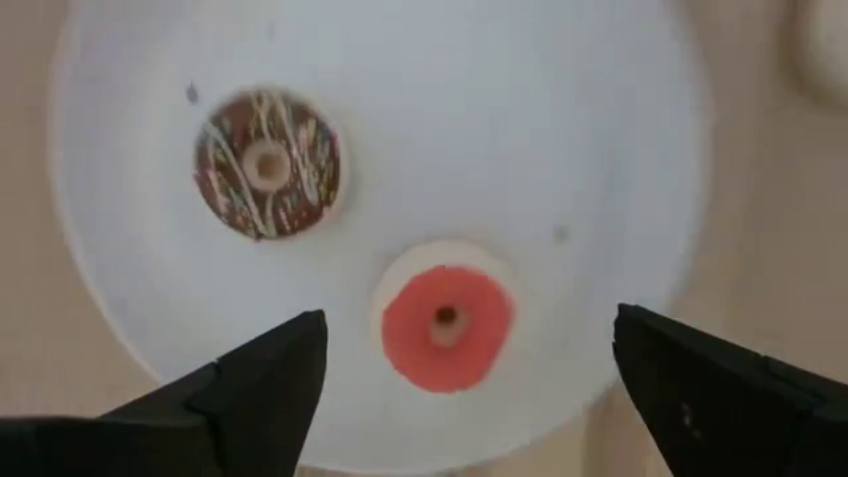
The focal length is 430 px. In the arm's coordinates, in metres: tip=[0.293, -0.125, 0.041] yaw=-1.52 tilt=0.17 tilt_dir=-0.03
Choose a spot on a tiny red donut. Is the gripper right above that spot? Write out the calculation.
Tiny red donut: at (445, 325)
Where the gripper would land: (460, 294)
Gap right in the picture ≈ -0.004 m
Gap up in the picture ≈ -0.011 m
Picture right, in the arm's axes = (cos(yaw), sin(yaw)) = (cos(-1.52), sin(-1.52)) = (0.051, -0.999)
Picture up, in the arm's axes = (-sin(yaw), cos(yaw)) = (0.999, 0.051)
Move = gap right · picture right + gap up · picture up = -0.004 · (0.051, -0.999) + (-0.011) · (0.999, 0.051) = (-0.011, 0.003) m
New position = tip + move = (0.293, -0.125) + (-0.011, 0.003) = (0.282, -0.122) m
Distance to move = √((-0.011)² + 0.003²) = 0.011 m
Lined up (within 0.02 m)? 0.011 < 0.02, so yes
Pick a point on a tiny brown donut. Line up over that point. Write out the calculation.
Tiny brown donut: at (266, 162)
Where the gripper would land: (460, 294)
Gap right in the picture ≈ -0.058 m
Gap up in the picture ≈ 0.039 m
Picture right, in the arm's axes = (cos(yaw), sin(yaw)) = (cos(-1.52), sin(-1.52)) = (0.051, -0.999)
Picture up, in the arm's axes = (-sin(yaw), cos(yaw)) = (0.999, 0.051)
Move = gap right · picture right + gap up · picture up = -0.058 · (0.051, -0.999) + 0.039 · (0.999, 0.051) = (0.036, 0.060) m
New position = tip + move = (0.293, -0.125) + (0.036, 0.060) = (0.329, -0.065) m
Distance to move = √(0.036² + 0.060²) = 0.070 m
Lined up before the move (within 0.02 m)? 0.070 ≥ 0.02, so no
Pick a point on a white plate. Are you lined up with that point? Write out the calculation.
White plate: at (557, 119)
Where the gripper would land: (460, 294)
Gap right in the picture ≈ 0.033 m
Gap up in the picture ≈ 0.052 m
Picture right, in the arm's axes = (cos(yaw), sin(yaw)) = (cos(-1.52), sin(-1.52)) = (0.051, -0.999)
Picture up, in the arm's axes = (-sin(yaw), cos(yaw)) = (0.999, 0.051)
Move = gap right · picture right + gap up · picture up = 0.033 · (0.051, -0.999) + 0.052 · (0.999, 0.051) = (0.054, -0.030) m
New position = tip + move = (0.293, -0.125) + (0.054, -0.030) = (0.347, -0.155) m
Distance to move = √(0.054² + (-0.030)²) = 0.062 m
Lined up (within 0.02 m)? 0.062 ≥ 0.02, so no
